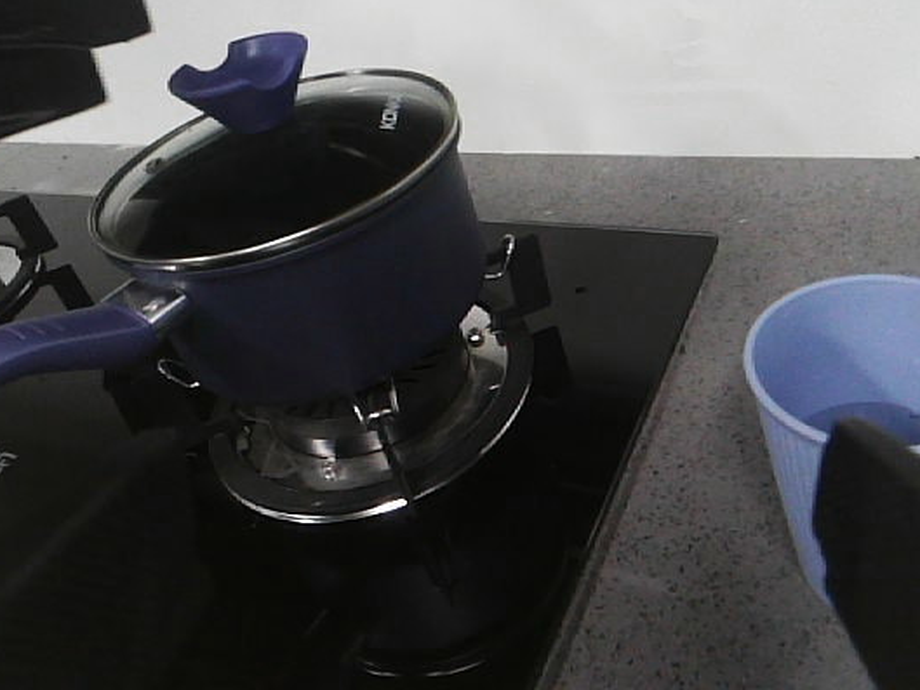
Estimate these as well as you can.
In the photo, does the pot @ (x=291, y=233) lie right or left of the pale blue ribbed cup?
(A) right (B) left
B
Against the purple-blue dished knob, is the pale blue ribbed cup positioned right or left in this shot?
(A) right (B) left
A
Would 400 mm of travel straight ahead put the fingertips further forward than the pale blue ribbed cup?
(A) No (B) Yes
B
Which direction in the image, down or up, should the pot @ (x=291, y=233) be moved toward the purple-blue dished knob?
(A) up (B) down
A
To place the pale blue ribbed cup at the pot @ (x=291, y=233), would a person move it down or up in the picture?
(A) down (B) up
B
